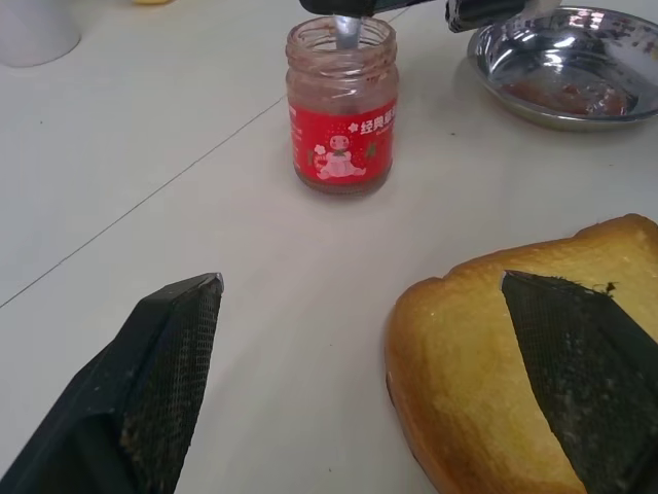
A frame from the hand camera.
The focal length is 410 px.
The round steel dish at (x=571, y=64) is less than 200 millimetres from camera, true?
Nope

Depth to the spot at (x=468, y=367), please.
Looks like 152 millimetres.

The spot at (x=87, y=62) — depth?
Roughly 362 millimetres.

